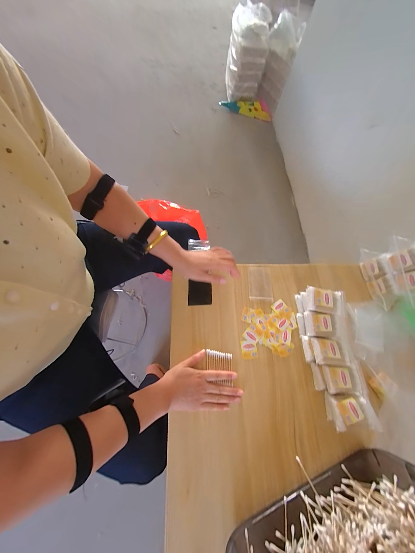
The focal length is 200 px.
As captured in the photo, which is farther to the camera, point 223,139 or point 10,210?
point 223,139

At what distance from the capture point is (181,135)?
1.563 metres

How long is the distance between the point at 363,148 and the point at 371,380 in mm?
1420

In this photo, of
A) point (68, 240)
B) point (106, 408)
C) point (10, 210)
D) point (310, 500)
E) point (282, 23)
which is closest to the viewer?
point (10, 210)

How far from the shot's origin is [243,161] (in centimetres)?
139.2

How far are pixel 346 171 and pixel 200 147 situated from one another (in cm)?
108.2

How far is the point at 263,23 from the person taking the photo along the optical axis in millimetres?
1459

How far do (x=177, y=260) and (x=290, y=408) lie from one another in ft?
1.376

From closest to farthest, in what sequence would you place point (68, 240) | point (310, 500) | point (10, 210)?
point (10, 210) < point (68, 240) < point (310, 500)

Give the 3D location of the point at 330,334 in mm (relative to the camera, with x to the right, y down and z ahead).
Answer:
(294, 139, 465)

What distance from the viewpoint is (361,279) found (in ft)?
1.919

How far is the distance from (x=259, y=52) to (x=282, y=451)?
7.310ft

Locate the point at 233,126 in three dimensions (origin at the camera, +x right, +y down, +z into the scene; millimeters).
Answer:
(217, -1261, 1635)

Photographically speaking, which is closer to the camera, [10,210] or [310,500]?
[10,210]

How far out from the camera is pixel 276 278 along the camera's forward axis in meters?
0.560

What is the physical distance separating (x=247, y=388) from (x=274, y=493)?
0.598 feet

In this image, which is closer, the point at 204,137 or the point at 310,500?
the point at 310,500

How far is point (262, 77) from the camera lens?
1.632m

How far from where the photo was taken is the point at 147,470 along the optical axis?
420 mm

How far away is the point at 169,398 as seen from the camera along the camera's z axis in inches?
14.90

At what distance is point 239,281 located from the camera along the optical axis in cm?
53.6

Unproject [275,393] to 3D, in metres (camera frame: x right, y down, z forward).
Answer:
(0.157, 0.268, 0.447)

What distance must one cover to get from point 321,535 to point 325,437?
0.144 meters
